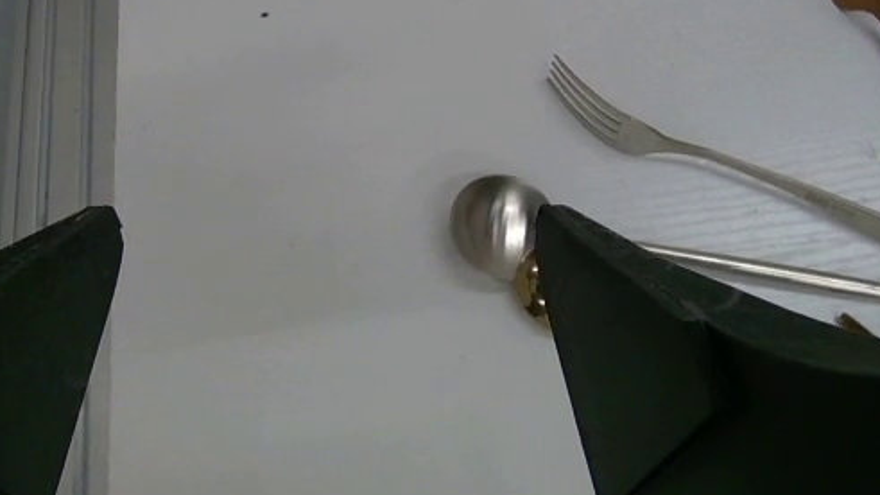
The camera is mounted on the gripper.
Which way, right or left, would I slide the gripper in a photo edit to move it away from the silver spoon at x=497, y=207? Answer: left
Imagine arms parked at each side of the frame. Which arm, left or right, would need to stretch more to reach the silver fork at x=624, y=133? Answer: left
